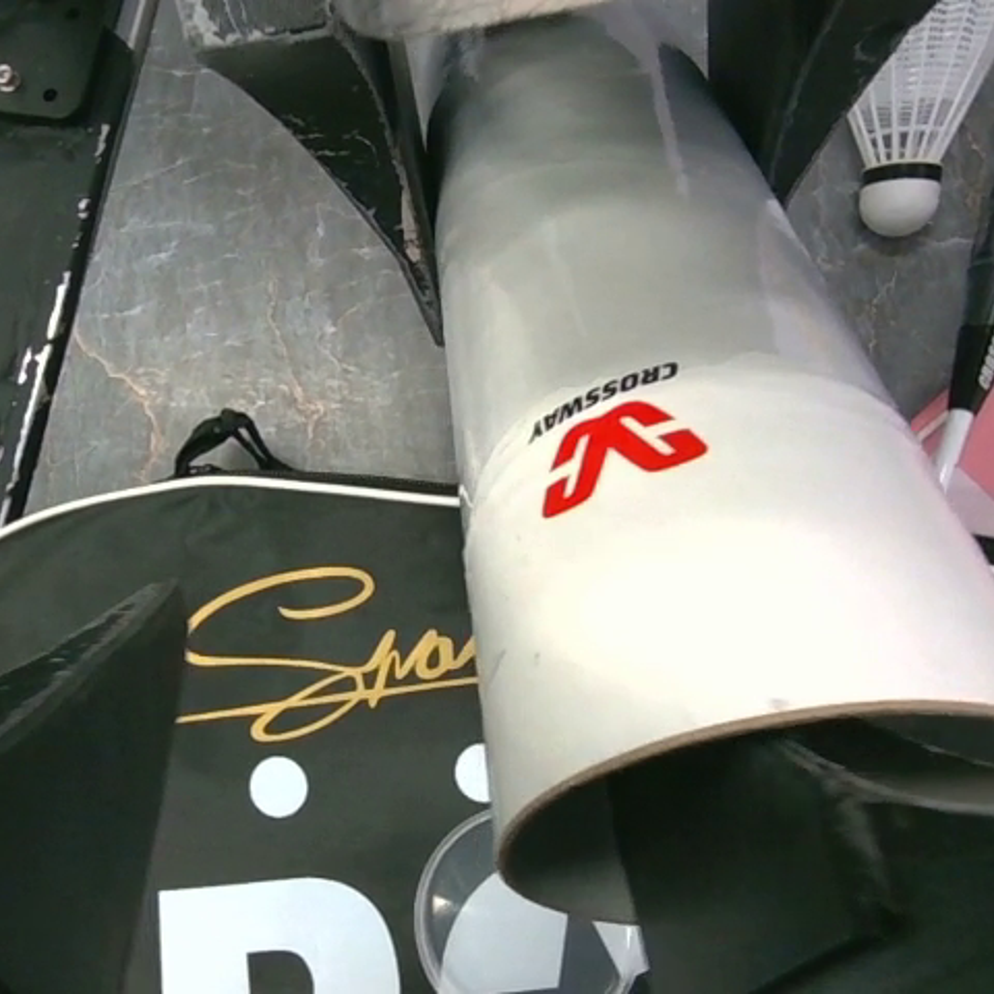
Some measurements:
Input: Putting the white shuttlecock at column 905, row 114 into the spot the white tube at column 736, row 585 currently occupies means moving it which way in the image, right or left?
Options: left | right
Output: left
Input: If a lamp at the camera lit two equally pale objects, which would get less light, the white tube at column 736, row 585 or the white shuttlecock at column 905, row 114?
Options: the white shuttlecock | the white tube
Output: the white shuttlecock
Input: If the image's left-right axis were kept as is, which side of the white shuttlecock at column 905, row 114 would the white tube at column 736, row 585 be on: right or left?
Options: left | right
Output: left
